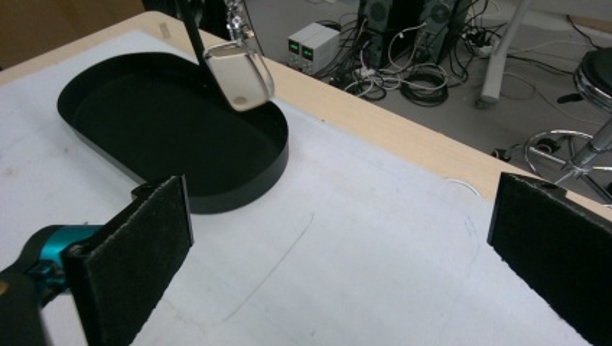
So how far away from us is the tag at (238, 77) in this picture? Use a full sentence.
Looking through the camera, the tag at (238, 77) is about 27.5 cm away.
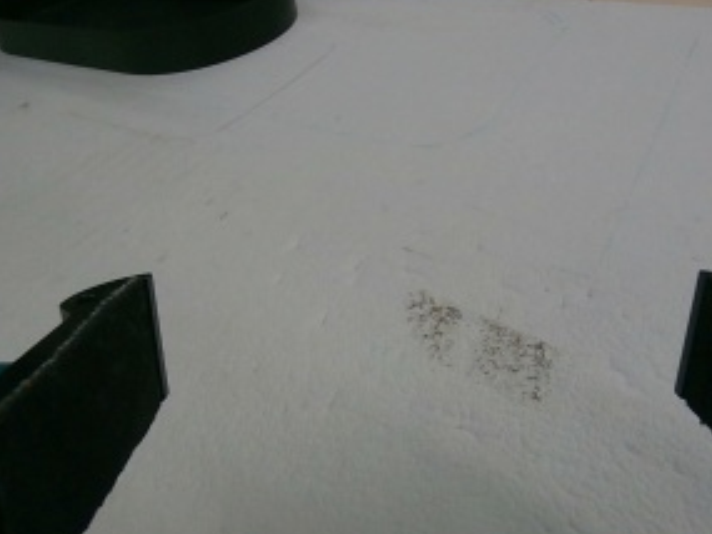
So how far away from us is the tray at (141, 13) in this picture? Use a full sentence.
Looking through the camera, the tray at (141, 13) is about 47.0 cm away.
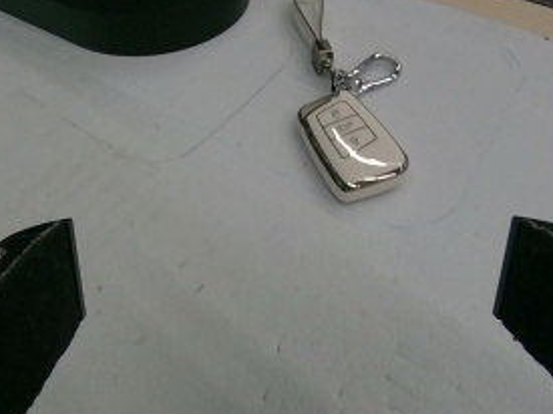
So how far away from us is the white key fob at (354, 145) in this picture? Use a full sentence.
Looking through the camera, the white key fob at (354, 145) is about 22.2 cm away.
